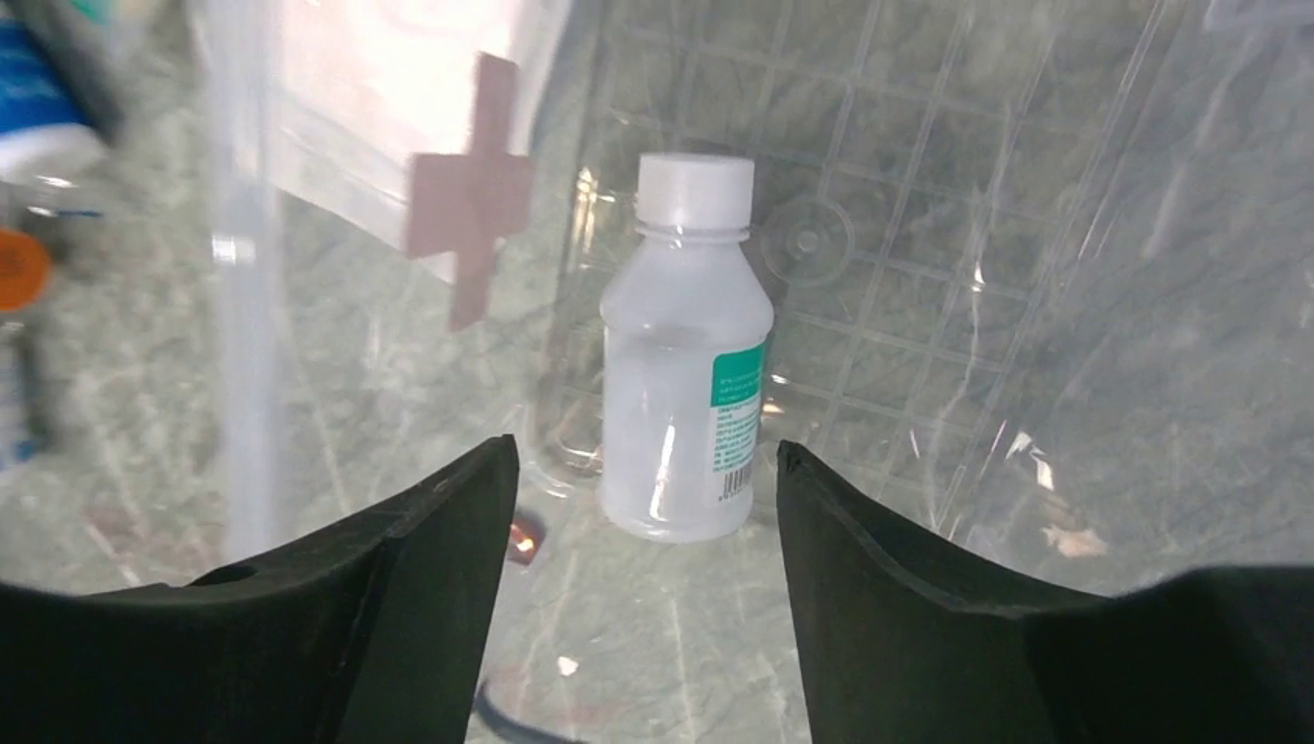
**Question:** How much is the width of the white bottle? Answer in a sentence.
**Answer:** That'd be about 1.6 inches.

**Question:** how long is the white bottle actually, not in the image
Tell me briefly.
**Answer:** Looks like 3.8 inches.

**Question:** What's the distance to the white bottle from the camera position? Tell me briefly.
**Answer:** Around 6.3 inches.

